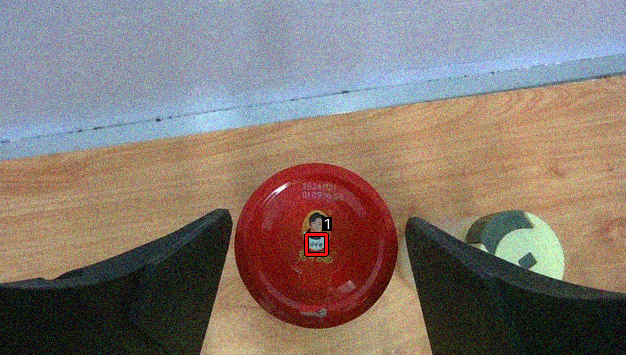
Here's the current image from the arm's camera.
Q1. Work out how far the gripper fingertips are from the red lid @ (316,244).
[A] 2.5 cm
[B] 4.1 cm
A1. A

